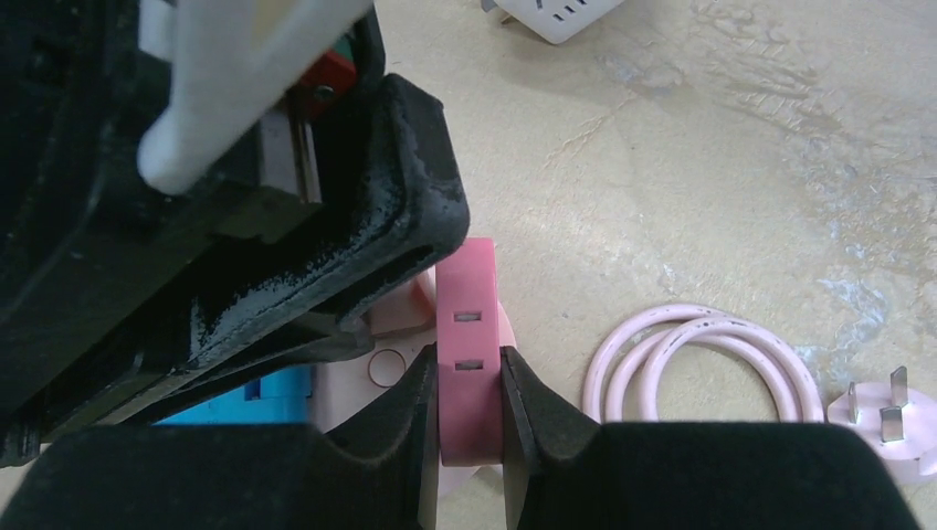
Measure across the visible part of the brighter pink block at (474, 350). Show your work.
Actual span ~ 1.5 cm
Opposite edges: (438, 351), (497, 350)
Span in the image = sqrt((497 - 438)**2 + (351 - 350)**2) = 59 px
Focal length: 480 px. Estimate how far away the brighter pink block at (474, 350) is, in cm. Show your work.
Depth = focal length * actual span / span in the image = 480 * 1.5 / 59 = 12.2 cm
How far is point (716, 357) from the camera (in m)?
0.210
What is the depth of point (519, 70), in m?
0.245
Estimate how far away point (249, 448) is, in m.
0.034
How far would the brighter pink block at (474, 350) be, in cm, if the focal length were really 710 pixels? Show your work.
Depth = focal length * actual span / span in the image = 710 * 1.5 / 59 = 18.1 cm
